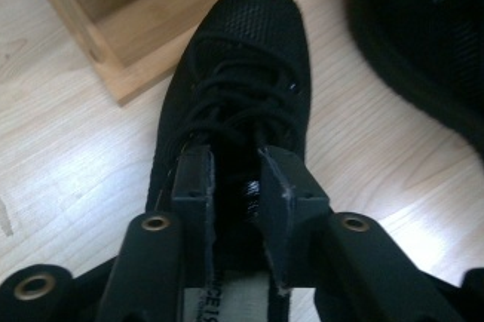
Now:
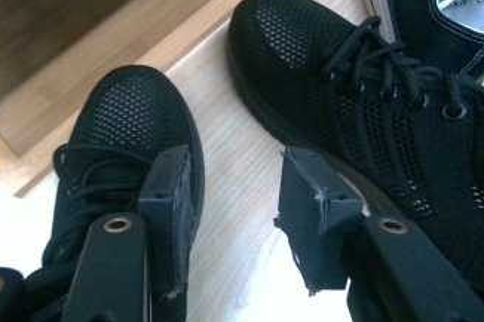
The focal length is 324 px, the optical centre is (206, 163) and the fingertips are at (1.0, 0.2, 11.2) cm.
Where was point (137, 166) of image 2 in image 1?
[268, 68]
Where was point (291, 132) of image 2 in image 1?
[413, 78]
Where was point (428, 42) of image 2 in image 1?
out of view
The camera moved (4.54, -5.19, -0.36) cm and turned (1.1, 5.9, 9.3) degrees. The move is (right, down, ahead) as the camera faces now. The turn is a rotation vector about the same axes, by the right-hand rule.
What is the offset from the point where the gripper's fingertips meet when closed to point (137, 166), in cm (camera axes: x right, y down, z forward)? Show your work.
Match in image 1: (268, 68)
Lens distortion: small
Corrected for the turn = (268, 68) rotated by (-1.1, -5.9, -9.3) degrees = (219, 70)
Shift in y = 70 - 166 = -96 px
Pixels from centre = 70 - 163 = -93 px
Depth = (focal length * move down - pixels from centre * move ahead) / shift = (324 * (-5.19) - (-93) * (-0.36)) / (-96) = (-1681.56 - 33.48) / (-96) = -1715.04 / (-96) = 17.9 cm
Right of the camera = (x - centre x) * depth / focal length = (137 - 206) * 17.9 / 324 = -3.8 cm
Down from the camera = (y - centre y) * depth / focal length = (166 - 163) * 17.9 / 324 = 0.2 cm
Offset = (right, down, depth) - fingertips = (-3.8, 0.2, 17.9) - (1.0, 0.2, 11.2) = (-4.8, 0.0, 6.7) cm
If I closed now, would that point be between the fingertips? no
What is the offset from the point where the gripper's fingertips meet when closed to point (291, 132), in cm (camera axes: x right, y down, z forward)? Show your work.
Match in image 1: (413, 78)
Lens distortion: small
Corrected for the turn = (413, 78) rotated by (-1.1, -5.9, -9.3) degrees = (353, 61)
Shift in y = 61 - 132 = -71 px
Pixels from centre = 61 - 163 = -102 px
Depth = (focal length * move down - pixels from centre * move ahead) / shift = (324 * (-5.19) - (-102) * (-0.36)) / (-71) = (-1681.56 - 36.72) / (-71) = -1718.28 / (-71) = 24.2 cm
Right of the camera = (x - centre x) * depth / focal length = (291 - 206) * 24.2 / 324 = 6.3 cm
Down from the camera = (y - centre y) * depth / focal length = (132 - 163) * 24.2 / 324 = -2.3 cm
Offset = (right, down, depth) - fingertips = (6.3, -2.3, 24.2) - (1.0, 0.2, 11.2) = (5.3, -2.5, 13.0) cm
If I closed now, would that point be between the fingertips? no
